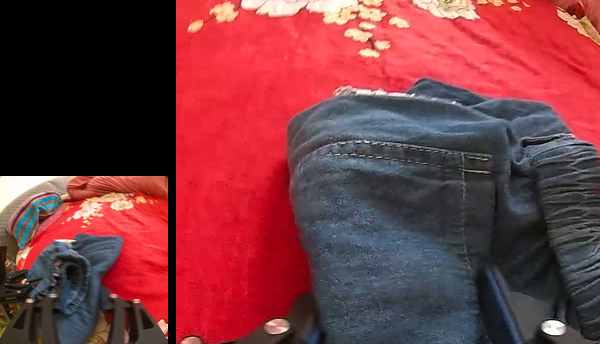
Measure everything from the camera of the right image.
point x=213, y=189 camera distance: 0.138 m
depth to point x=576, y=201: 0.103 m
d(point x=354, y=10, point x=213, y=189): 0.231 m
depth reading for point x=263, y=269: 0.118 m
larger camera distance point x=474, y=80 or point x=520, y=37: Point x=520, y=37
point x=354, y=10 camera range: 0.281 m
depth to point x=408, y=22: 0.290 m
line length point x=520, y=37 to point x=474, y=80: 0.171 m
